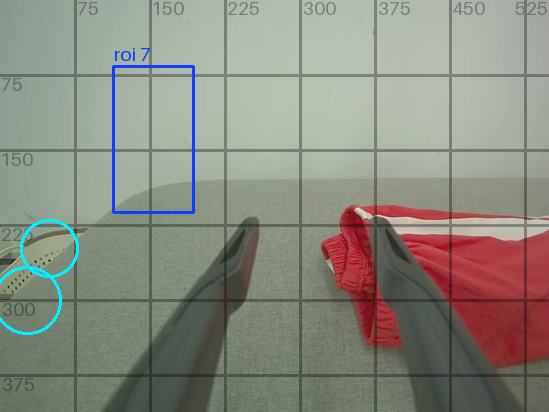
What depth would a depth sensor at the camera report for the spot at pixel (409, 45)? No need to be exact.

Around 20 inches.

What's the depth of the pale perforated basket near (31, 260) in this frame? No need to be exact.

The pale perforated basket near (31, 260) sits about 27 inches away.

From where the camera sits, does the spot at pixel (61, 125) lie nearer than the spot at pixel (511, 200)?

Nope

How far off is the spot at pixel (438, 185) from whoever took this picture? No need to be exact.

Around 16 inches.

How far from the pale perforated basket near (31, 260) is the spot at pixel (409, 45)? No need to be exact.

About 37 inches.

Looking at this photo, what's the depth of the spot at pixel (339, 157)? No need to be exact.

About 24 inches from the camera.

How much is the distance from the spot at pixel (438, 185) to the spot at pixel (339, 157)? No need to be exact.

Straight line: 9 inches.

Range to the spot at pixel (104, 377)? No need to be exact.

Approximately 7 inches.

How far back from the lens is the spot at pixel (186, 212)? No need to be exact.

It's about 15 inches away.

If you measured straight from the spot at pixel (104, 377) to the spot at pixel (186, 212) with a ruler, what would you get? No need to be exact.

That's roughly 9 inches.

